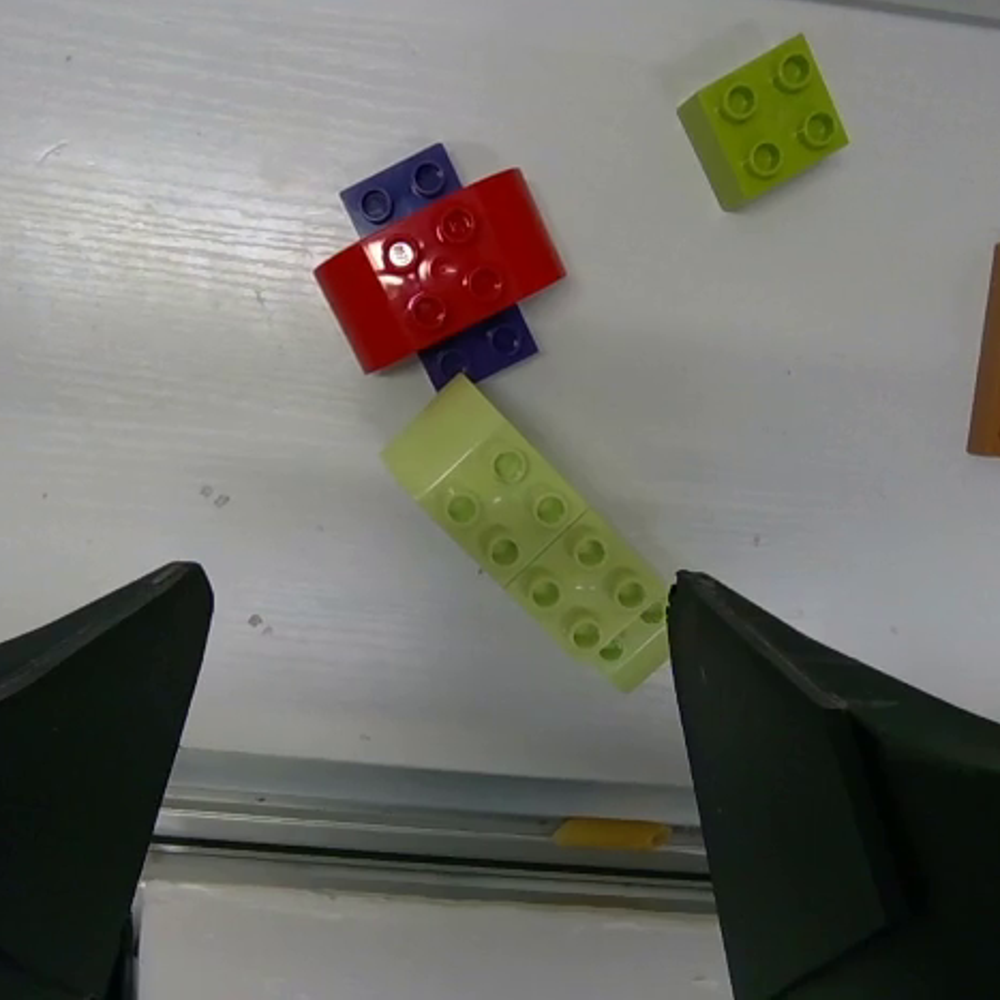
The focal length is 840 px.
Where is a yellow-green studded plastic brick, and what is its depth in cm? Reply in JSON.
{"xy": [587, 587], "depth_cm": 22.2}
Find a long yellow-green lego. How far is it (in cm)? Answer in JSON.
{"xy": [459, 459], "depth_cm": 21.5}
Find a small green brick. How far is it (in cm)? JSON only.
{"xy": [765, 123], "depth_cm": 22.0}
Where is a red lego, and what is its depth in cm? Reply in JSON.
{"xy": [474, 251], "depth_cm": 21.5}
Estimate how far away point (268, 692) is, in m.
0.265
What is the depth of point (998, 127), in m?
0.241
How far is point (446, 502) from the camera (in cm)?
21.3
